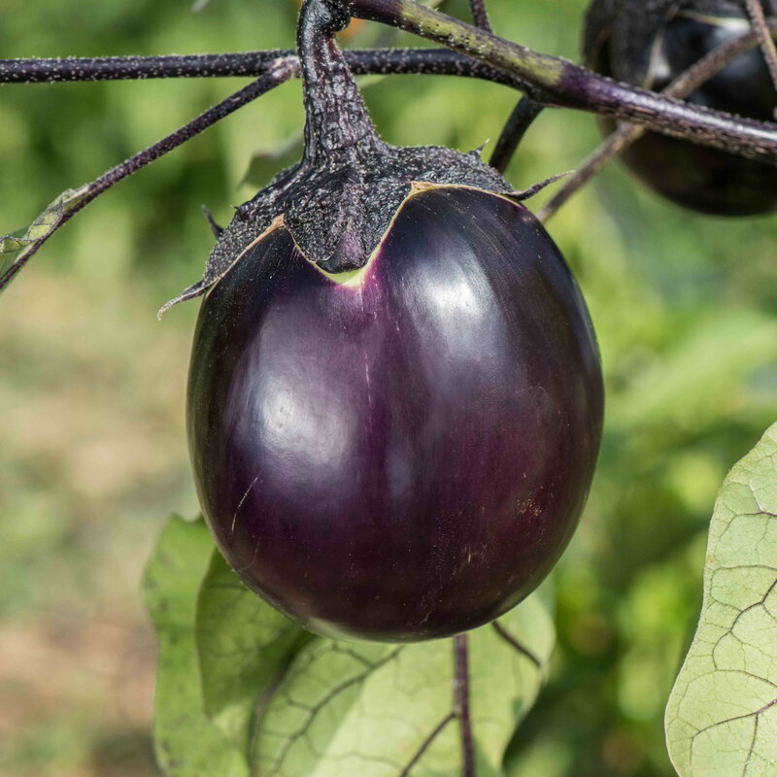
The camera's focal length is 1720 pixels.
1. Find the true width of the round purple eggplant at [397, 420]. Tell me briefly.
The real-world width of the round purple eggplant at [397, 420] is close to 110 millimetres.
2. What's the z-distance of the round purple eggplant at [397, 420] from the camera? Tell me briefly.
The round purple eggplant at [397, 420] has a depth from the camera of 434 millimetres.
